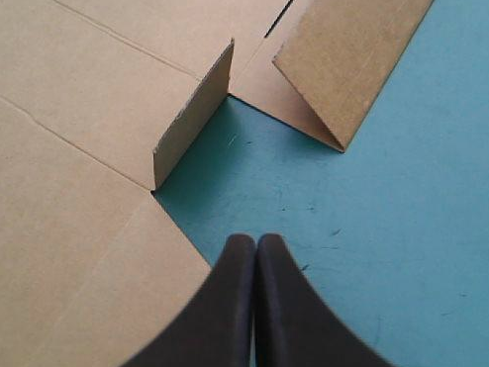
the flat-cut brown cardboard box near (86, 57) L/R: left
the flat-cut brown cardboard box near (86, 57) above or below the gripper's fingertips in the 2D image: above
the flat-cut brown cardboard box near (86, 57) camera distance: 407 millimetres
